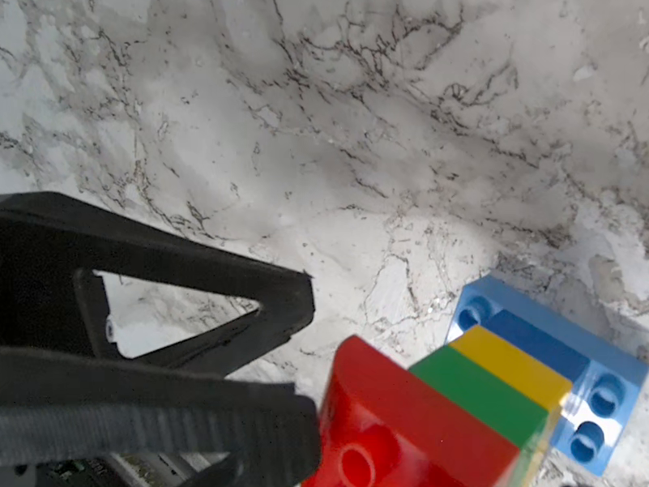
(1) Work out how far the surface at (90, 275) is from the camera's viewpoint. Measure in centimeters. Leave out the unit.
Solution: 15.1
(2) Depth to the surface at (151, 129), please. Measure in centimeters. Leave out the unit.
Solution: 31.7
(3) Say the depth of the surface at (91, 32). Measure in centimeters. Leave out the unit.
Solution: 34.2
(4) How far is the surface at (271, 59) away from the surface at (386, 58) (centimeters)? Leave out the unit.
Solution: 6.3
(5) I'm trying to figure out if the surface at (386, 58) or the surface at (271, 59) is closer to the camera. Which?
Solution: surface at (386, 58)
(6) Report the depth value at the surface at (537, 296). Measure in centimeters. Leave out the unit.
Solution: 18.2
(7) The surface at (495, 407) is how far from the camera (centimeters)? Leave out the unit.
Solution: 12.2
